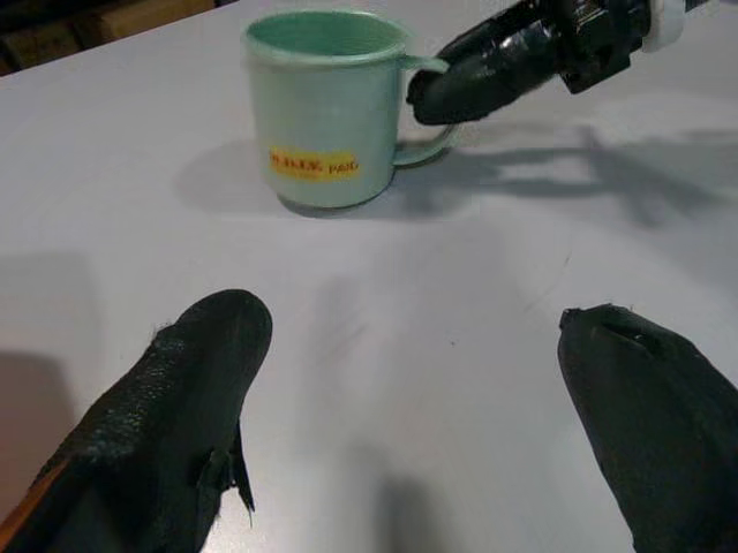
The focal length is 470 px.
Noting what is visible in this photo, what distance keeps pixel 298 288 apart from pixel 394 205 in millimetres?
78

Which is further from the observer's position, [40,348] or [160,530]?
[40,348]

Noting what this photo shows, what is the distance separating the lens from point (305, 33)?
0.25 metres

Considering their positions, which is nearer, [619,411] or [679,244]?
[619,411]

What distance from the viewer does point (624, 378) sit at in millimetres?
79

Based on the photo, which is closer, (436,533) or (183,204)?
(436,533)

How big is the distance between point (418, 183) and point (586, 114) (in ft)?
0.46

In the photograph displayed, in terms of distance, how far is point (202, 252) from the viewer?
257 millimetres

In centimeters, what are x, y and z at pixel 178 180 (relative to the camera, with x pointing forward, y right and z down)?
(30.5, -12.6, -6.3)

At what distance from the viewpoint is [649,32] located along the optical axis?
203 millimetres

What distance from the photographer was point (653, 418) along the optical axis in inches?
2.81

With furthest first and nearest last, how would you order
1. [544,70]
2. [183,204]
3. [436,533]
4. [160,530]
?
[183,204] > [544,70] > [436,533] > [160,530]

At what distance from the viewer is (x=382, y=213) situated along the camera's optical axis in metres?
0.27

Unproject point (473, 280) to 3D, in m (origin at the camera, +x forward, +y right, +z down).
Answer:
(0.231, 0.049, 0.002)

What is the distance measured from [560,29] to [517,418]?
0.547 ft

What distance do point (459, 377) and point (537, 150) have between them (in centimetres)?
17.7

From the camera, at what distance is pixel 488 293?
0.23 meters

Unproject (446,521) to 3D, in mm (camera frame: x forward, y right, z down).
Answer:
(159, 25, 82)

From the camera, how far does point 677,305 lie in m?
0.21

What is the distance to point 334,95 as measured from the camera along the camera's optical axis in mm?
214

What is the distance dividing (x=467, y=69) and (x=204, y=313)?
19.0 centimetres

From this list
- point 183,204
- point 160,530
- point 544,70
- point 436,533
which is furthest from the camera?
point 183,204

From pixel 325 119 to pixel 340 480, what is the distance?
157 millimetres
